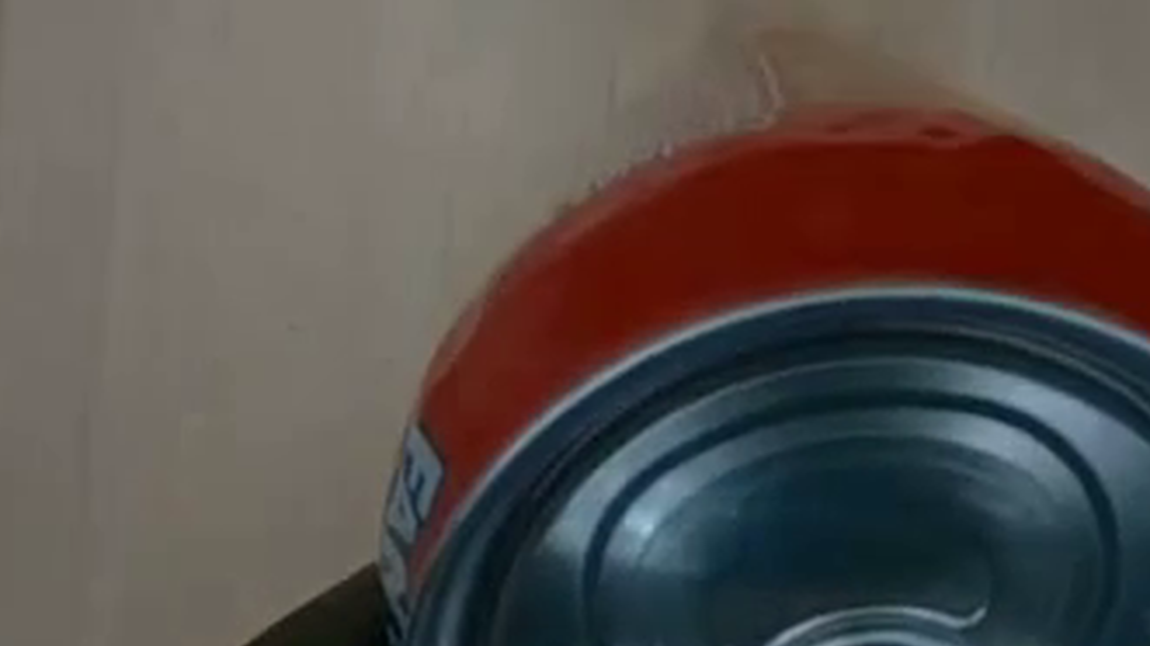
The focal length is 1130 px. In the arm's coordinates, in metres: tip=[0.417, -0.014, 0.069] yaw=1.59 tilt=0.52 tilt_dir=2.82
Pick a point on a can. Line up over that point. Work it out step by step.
Can: at (877, 585)
Where the gripper would land: (793, 578)
Error right in the picture ≈ -0.008 m, ignoring height (the point only appears right of the landing spot because of the viewpoint)
Error up in the picture ≈ 0.001 m
Picture right, in the arm's axes = (cos(yaw), sin(yaw)) = (cos(1.59), sin(1.59)) = (-0.019, 1.000)
Picture up, in the arm's axes = (-sin(yaw), cos(yaw)) = (-1.000, -0.019)
Move = error right · picture right + error up · picture up = -0.008 · (-0.019, 1.000) + 0.001 · (-1.000, -0.019) = (-0.001, -0.008) m
New position = tip + move = (0.417, -0.014) + (-0.001, -0.008) = (0.416, -0.022) m
Length of the move = √((-0.001)² + (-0.008)²) = 0.008 m
Already lined up (within 0.02 m)? 0.008 < 0.02, so yes
